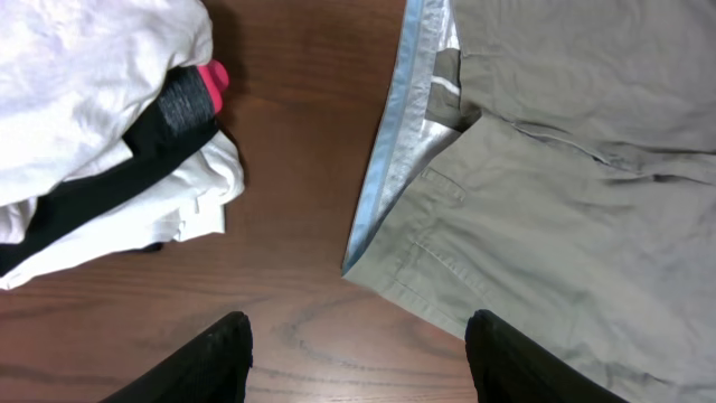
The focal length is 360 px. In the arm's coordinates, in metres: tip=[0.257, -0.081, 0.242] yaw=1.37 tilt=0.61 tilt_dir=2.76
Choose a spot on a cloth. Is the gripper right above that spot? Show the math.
Cloth: pixel (175, 212)
Where the gripper would land: (324, 275)
Offset right in the picture ≈ -0.127 m
Offset up in the picture ≈ 0.053 m
Picture right, in the arm's axes = (cos(yaw), sin(yaw)) = (cos(1.37), sin(1.37)) = (0.199, 0.980)
Picture up, in the arm's axes = (-sin(yaw), cos(yaw)) = (-0.980, 0.199)
Move = offset right × picture right + offset up × picture up = -0.127 × (0.199, 0.980) + 0.053 × (-0.980, 0.199) = (-0.077, -0.114) m
New position = tip + move = (0.257, -0.081) + (-0.077, -0.114) = (0.180, -0.195) m
Length of the move = √((-0.077)² + (-0.114)²) = 0.138 m
Lined up (within 0.02 m)? 0.138 ≥ 0.02, so no
